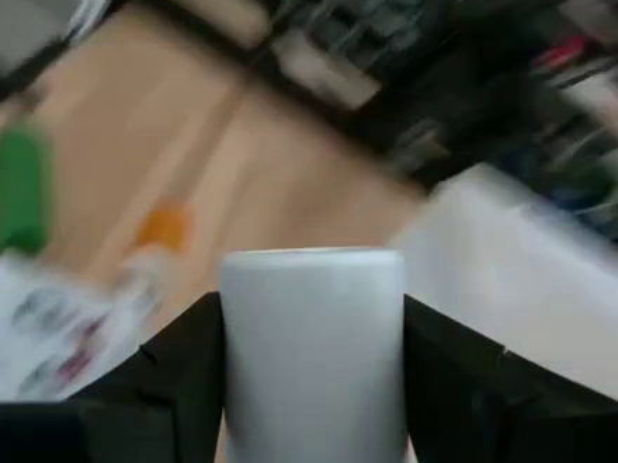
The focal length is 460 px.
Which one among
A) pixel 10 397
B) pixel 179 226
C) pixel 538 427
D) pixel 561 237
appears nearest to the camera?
pixel 538 427

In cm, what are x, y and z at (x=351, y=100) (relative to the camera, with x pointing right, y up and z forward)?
(6.0, 19.1, 67.1)

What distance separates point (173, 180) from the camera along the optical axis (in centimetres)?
43.5

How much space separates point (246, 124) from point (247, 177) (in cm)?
8.8

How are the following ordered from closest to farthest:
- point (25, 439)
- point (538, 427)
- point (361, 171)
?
point (25, 439), point (538, 427), point (361, 171)

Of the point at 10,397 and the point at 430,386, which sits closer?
the point at 430,386

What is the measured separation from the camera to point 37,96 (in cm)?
39.6

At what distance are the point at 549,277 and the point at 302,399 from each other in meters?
0.292

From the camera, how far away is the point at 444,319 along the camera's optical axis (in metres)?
0.092

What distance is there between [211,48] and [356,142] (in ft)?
0.776

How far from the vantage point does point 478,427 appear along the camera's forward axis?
0.069 meters

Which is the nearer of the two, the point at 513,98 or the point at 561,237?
the point at 561,237

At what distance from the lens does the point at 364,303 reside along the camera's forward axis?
87 millimetres

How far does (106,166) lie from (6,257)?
139mm

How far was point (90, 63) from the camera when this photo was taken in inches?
17.97

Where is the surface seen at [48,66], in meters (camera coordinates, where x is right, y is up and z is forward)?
(-0.258, 0.164, 0.423)

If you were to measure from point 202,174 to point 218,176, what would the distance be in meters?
0.018

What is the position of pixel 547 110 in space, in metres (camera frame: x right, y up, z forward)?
(0.199, 0.102, 0.404)

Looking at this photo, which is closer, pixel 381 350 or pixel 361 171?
pixel 381 350

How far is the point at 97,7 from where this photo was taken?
1.564 ft

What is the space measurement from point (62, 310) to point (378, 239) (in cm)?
38.0

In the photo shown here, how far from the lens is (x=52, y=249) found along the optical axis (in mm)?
329

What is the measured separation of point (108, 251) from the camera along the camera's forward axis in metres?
0.354
